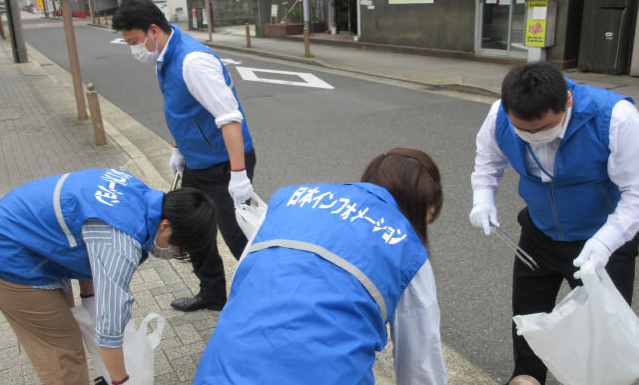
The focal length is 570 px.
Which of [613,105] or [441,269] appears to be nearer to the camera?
[613,105]

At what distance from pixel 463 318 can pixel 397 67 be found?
10621mm

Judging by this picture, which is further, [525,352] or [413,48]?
[413,48]

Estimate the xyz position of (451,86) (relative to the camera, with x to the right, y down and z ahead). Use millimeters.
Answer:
(2507, -2005, 10752)

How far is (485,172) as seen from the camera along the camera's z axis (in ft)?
8.49

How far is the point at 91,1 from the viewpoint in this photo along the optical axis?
3755 centimetres

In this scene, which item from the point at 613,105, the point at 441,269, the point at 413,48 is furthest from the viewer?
the point at 413,48

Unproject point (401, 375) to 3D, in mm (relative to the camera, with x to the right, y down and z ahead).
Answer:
(250, 554, 1726)

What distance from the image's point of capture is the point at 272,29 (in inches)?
842

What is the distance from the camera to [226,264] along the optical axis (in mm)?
4210

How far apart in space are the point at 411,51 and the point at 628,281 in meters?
13.9

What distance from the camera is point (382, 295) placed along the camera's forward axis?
1.48 meters

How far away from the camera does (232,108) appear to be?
10.1 ft

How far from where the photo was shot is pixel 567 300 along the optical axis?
208cm

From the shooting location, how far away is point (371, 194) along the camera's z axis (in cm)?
163

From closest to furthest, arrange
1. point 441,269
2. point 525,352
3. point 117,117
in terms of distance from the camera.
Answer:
point 525,352, point 441,269, point 117,117

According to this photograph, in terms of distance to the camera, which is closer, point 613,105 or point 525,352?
point 613,105

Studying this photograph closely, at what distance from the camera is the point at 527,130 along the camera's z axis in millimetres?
2093

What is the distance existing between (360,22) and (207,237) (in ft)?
53.2

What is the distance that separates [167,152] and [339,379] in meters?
6.33

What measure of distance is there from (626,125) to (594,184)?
0.27 meters

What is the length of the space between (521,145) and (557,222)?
0.37 meters

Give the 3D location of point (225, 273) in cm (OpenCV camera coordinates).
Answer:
(-67, 57, 404)
